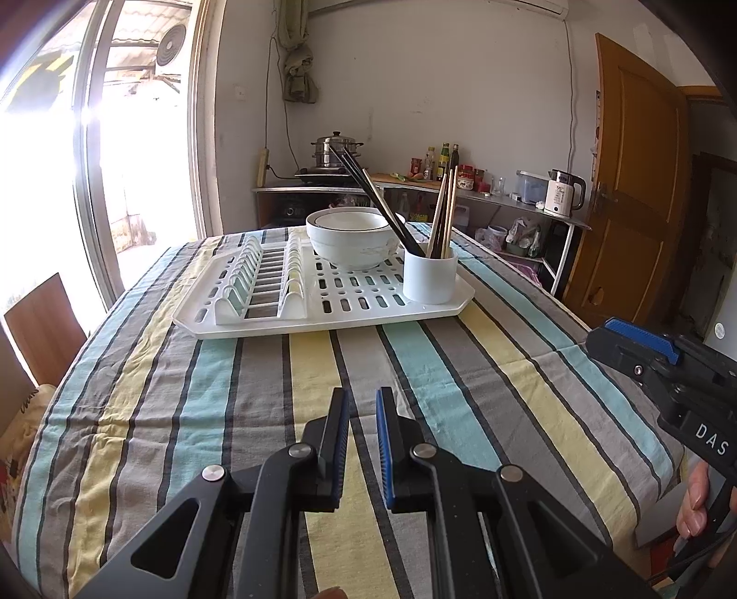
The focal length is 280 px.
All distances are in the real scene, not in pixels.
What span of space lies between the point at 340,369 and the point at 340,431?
172 mm

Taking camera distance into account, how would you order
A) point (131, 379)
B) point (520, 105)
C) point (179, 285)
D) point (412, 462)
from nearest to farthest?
point (412, 462)
point (131, 379)
point (179, 285)
point (520, 105)

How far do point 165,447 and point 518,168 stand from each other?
6.338 ft

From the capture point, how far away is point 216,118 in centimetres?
97.3

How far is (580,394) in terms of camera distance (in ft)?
0.77

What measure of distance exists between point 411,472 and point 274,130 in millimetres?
1867

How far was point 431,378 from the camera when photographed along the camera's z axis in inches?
10.16

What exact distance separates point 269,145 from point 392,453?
5.959 feet

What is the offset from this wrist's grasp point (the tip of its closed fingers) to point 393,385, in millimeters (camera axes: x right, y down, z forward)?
(25, 21, 118)

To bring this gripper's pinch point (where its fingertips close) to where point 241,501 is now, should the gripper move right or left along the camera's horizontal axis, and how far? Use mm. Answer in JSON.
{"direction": "left", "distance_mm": 35}

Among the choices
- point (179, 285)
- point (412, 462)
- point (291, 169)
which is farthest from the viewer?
point (291, 169)

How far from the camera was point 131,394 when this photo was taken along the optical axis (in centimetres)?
20.8

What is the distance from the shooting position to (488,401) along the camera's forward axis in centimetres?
23.4

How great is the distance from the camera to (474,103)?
1231mm

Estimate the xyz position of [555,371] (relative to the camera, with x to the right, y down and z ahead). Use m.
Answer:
(0.216, 0.055, 0.266)

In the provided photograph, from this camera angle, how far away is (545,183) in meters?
1.18

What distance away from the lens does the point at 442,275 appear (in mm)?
327

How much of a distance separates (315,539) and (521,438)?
0.585ft

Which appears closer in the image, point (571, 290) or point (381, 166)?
point (571, 290)

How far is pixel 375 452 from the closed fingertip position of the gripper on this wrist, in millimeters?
87

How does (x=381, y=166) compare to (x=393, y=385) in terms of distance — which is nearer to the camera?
(x=393, y=385)

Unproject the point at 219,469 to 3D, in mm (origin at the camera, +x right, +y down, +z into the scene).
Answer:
(-43, 43, 68)

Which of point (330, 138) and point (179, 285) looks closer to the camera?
point (179, 285)

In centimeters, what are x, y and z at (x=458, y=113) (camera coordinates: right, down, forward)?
(56.5, -126.8, 130.0)

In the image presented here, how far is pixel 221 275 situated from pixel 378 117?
5.358ft

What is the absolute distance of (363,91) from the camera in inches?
53.81

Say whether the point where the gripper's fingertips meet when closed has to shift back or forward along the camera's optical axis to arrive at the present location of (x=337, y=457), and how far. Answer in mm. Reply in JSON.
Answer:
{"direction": "back", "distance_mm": 50}
